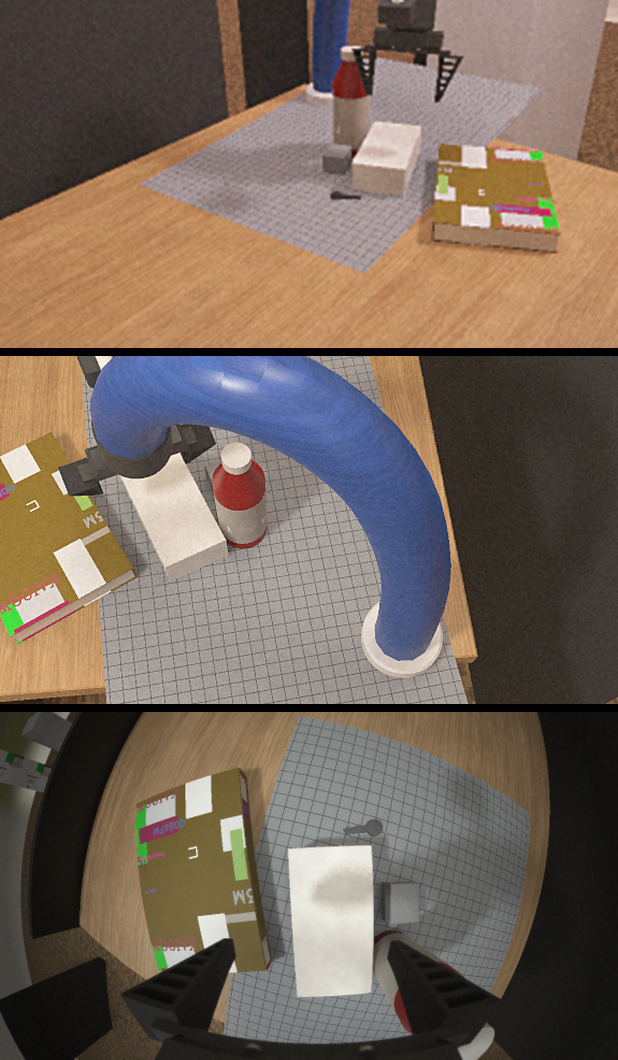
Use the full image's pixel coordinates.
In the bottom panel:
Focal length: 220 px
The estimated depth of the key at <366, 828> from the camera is 23.0 centimetres.
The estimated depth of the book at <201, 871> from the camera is 21.3 centimetres.
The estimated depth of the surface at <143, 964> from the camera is 25.2 centimetres.
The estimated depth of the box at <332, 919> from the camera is 19.5 centimetres.
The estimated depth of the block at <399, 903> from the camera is 20.6 centimetres.
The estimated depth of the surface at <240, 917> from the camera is 21.4 centimetres.
